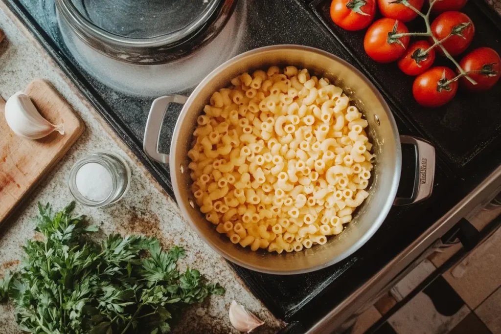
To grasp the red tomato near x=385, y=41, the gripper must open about 2.0in.
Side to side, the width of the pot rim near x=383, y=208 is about 9.1in.
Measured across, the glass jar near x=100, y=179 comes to 2.4in.
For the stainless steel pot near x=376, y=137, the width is 11.9in.
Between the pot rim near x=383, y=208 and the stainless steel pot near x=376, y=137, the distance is 3.2in.
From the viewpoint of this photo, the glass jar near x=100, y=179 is 26.5in away.
